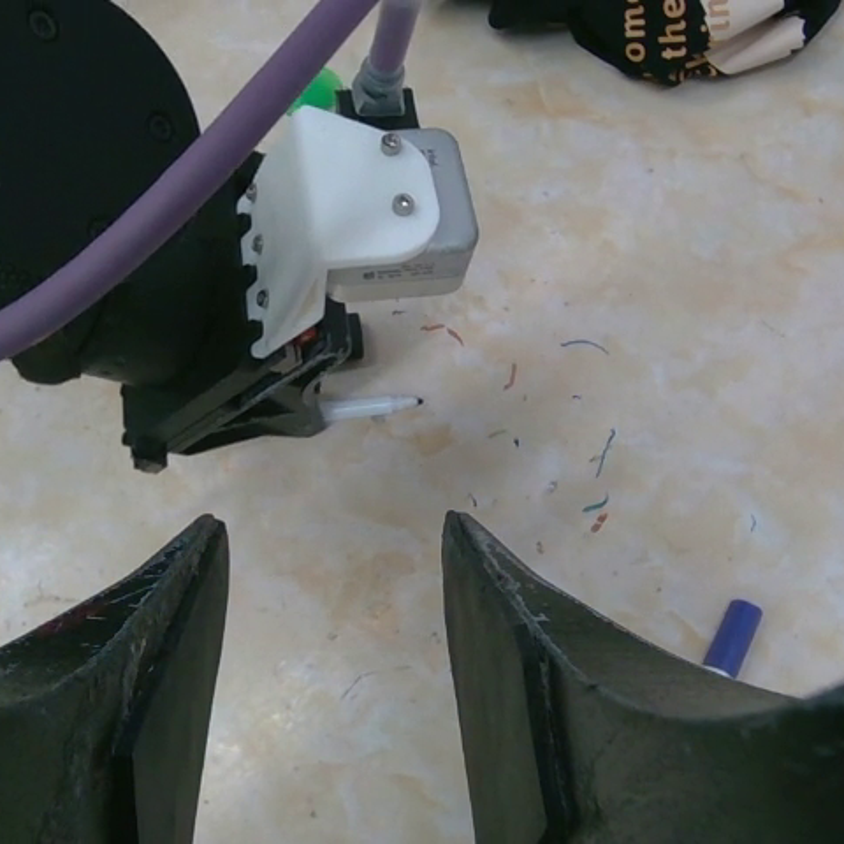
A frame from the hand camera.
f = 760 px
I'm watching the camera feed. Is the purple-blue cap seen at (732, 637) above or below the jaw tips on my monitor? In the frame, the purple-blue cap seen at (732, 637) is below the jaw tips.
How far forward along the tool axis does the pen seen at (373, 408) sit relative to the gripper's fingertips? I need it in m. 0.156 m along the approach axis.
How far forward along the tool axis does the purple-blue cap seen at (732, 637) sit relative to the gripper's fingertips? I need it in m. 0.047 m along the approach axis.
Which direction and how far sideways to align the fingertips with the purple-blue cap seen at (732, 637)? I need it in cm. 15.0 cm right.
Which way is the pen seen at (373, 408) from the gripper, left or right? I'd say right.
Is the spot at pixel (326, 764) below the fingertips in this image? Yes.
